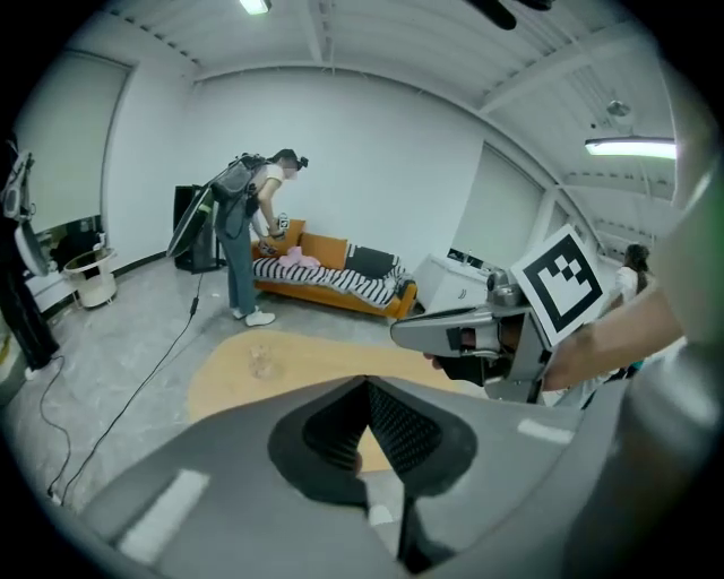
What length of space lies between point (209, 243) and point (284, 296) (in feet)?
4.25

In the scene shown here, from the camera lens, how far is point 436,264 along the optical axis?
6.285 feet

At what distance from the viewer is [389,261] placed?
202.4cm

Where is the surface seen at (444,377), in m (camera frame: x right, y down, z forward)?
(0.350, 0.383, 0.687)

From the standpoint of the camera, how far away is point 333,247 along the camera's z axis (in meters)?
1.81

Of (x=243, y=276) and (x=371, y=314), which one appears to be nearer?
(x=243, y=276)

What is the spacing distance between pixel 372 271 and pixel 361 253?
25.0 centimetres

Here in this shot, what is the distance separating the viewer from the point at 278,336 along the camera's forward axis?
0.66m

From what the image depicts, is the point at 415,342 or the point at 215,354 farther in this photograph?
the point at 215,354

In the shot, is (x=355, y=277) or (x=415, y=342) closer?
(x=415, y=342)

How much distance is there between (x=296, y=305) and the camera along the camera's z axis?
66.02 inches

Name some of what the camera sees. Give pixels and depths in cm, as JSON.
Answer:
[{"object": "orange sofa", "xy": [328, 276], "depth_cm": 157.0}]

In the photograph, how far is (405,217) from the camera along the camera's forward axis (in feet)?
6.20

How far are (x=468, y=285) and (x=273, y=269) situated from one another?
2.02 m

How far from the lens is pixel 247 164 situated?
78.6cm

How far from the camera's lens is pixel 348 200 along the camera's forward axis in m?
1.79

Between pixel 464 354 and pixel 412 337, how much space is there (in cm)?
4.8

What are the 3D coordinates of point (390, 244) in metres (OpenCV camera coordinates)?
(0.303, -0.565, 2.015)
